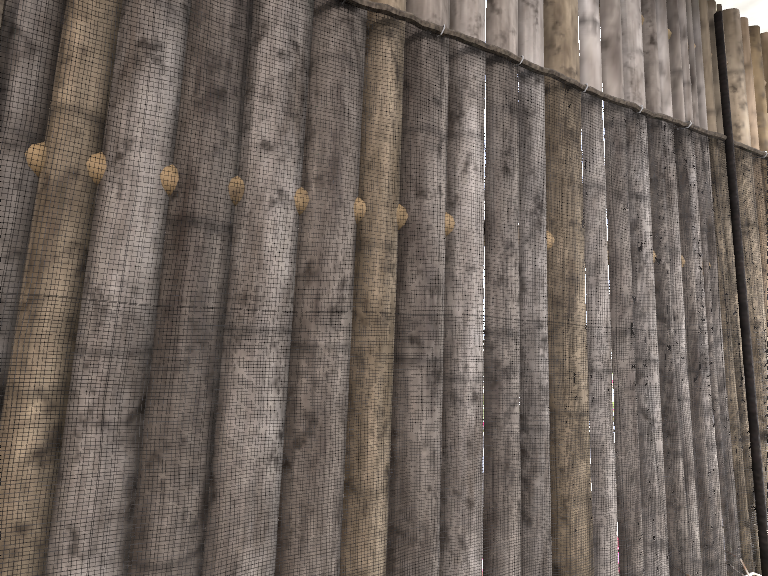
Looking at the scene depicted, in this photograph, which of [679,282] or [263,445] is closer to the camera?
[263,445]

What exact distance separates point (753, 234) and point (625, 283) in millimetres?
504

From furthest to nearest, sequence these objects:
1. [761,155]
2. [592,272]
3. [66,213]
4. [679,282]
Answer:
[761,155] > [679,282] > [592,272] > [66,213]

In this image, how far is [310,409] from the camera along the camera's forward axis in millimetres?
435

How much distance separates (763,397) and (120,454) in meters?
1.239

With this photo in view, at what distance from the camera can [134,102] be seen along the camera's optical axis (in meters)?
0.387

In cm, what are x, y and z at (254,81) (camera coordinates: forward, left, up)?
(45.9, 17.2, 27.5)

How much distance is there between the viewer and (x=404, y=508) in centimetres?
47.3

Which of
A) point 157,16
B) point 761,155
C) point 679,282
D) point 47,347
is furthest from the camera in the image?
point 761,155

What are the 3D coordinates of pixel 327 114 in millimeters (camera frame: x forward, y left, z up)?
(479, 79, 241)

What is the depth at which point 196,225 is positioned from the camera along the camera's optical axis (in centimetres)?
40.5

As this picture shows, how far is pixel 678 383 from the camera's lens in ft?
2.202

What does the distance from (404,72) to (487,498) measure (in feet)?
2.224

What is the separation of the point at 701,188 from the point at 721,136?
0.444 feet

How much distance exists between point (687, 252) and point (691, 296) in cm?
10.0

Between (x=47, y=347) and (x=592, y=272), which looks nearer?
(x=47, y=347)

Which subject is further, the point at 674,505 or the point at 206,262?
the point at 674,505

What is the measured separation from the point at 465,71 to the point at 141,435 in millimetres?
678

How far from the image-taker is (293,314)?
0.460m

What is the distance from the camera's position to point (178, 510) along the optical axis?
14.78 inches

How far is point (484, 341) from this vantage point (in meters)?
0.521

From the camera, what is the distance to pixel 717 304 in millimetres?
776

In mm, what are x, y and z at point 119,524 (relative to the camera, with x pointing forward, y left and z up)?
(366, 281, -251)
